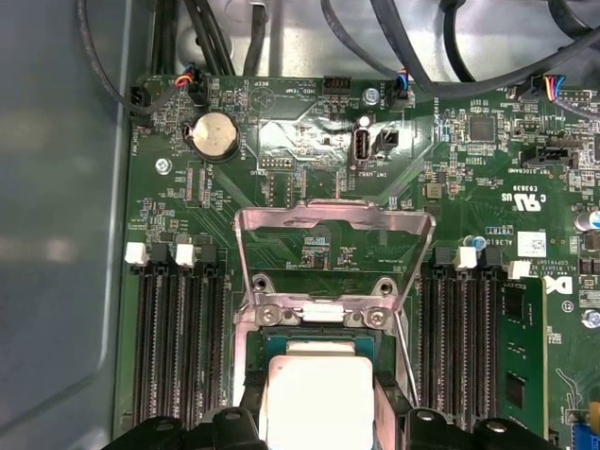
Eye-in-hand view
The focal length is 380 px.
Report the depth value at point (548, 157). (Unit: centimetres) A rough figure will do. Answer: 17 centimetres
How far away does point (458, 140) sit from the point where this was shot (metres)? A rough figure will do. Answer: 0.17 metres
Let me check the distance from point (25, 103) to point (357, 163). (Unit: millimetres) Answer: 121 millimetres
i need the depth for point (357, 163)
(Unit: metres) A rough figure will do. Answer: 0.17 metres
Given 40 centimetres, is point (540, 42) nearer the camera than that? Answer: yes
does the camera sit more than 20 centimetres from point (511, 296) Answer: no
